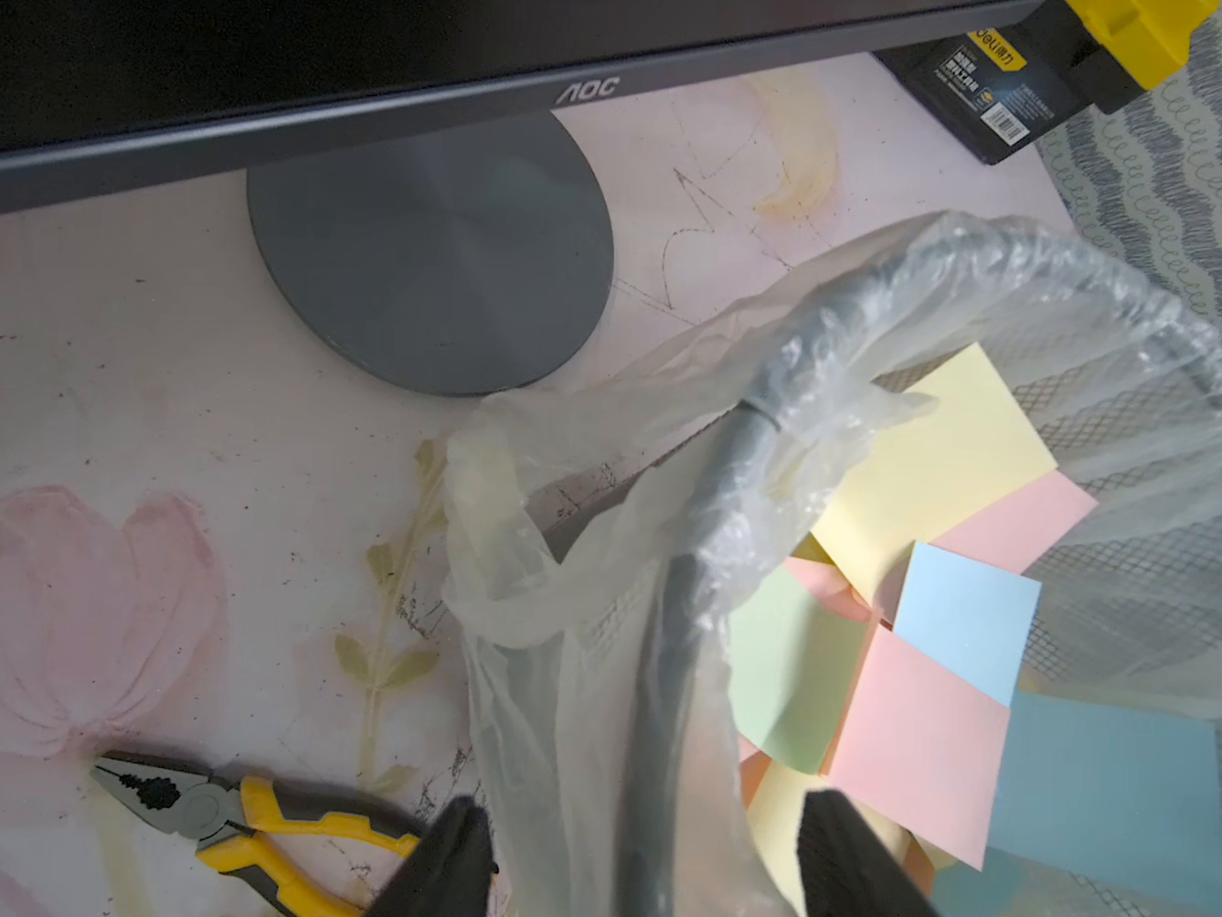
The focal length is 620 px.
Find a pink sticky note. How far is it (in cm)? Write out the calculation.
Location: (923, 729)
Edges: (887, 817), (967, 683)
Size in the image = √((967 - 887)² + (817 - 683)²) = 156 px
Physical size ≈ 5.0 cm
Distance from the camera = focal length × physical size / size in the image = 620 × 5.0 / 156 = 19.9 cm
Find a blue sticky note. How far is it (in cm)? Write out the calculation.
Location: (965, 611)
Edges: (947, 667), (982, 563)
Size in the image = √((982 - 947)² + (667 - 563)²) = 110 px
Physical size ≈ 3.4 cm
Distance from the camera = focal length × physical size / size in the image = 620 × 3.4 / 110 = 19.2 cm
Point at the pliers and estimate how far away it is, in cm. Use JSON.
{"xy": [185, 801], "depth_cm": 25.5}
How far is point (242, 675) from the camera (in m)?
0.283
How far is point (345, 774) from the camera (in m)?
0.293
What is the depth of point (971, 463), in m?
0.193
